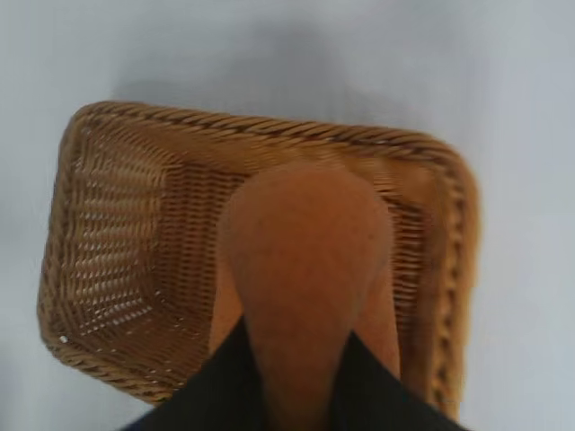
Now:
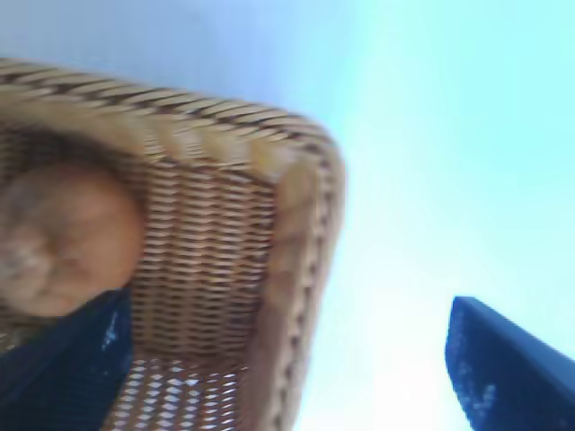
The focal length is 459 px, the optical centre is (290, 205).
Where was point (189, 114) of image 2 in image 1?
[329, 139]
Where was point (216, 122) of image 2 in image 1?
[350, 144]
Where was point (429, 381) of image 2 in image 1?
out of view
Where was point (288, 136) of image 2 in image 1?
[414, 151]
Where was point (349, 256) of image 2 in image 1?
[506, 280]
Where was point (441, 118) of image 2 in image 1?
out of view
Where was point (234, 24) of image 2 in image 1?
[382, 70]
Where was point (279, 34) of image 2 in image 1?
[423, 71]
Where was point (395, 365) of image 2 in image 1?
out of view
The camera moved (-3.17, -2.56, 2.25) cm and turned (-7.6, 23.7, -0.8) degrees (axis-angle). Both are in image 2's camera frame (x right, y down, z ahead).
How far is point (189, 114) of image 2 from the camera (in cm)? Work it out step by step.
In image 1: (329, 139)
Lens distortion: small
With the camera's turn undone = (329, 139) rotated by (7.6, -23.7, 0.8) degrees = (133, 68)
Parallax in x = 133 - 189 = -56 px
Pixels from centre = 133 - 290 = -157 px
Depth = (focal length * move right - pixels from centre * move ahead) / parallax = (459 * (-3.17) - (-157) * 2.25) / (-56) = (-1455.03 - (-353.25)) / (-56) = -1101.78 / (-56) = 19.7 cm
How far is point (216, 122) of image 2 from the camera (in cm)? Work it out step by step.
In image 1: (350, 144)
Lens distortion: small
With the camera's turn undone = (350, 144) rotated by (7.6, -23.7, 0.8) degrees = (156, 76)
Parallax in x = 156 - 216 = -60 px
Pixels from centre = 156 - 290 = -134 px
Depth = (focal length * move right - pixels from centre * move ahead) / parallax = (459 * (-3.17) - (-134) * 2.25) / (-60) = (-1455.03 - (-301.5)) / (-60) = -1153.53 / (-60) = 19.2 cm
